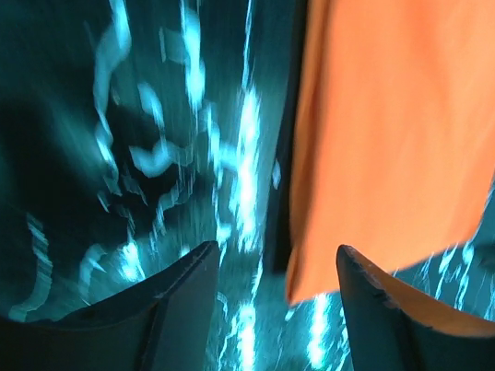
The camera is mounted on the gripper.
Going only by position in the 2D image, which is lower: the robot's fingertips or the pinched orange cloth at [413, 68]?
the robot's fingertips
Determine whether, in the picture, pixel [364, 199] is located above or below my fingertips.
above
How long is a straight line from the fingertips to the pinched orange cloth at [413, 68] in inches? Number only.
5.0
